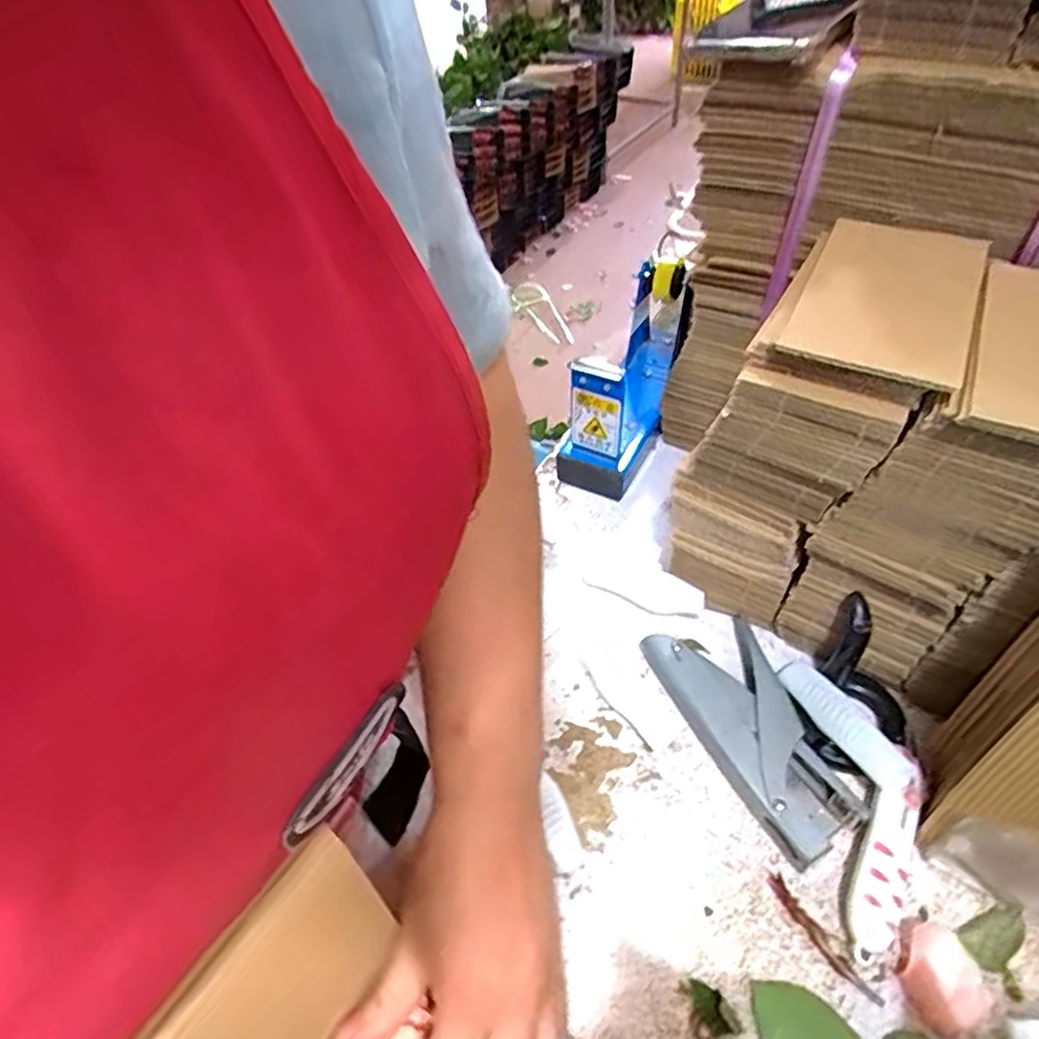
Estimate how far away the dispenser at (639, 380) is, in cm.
57.0
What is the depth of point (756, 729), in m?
0.395
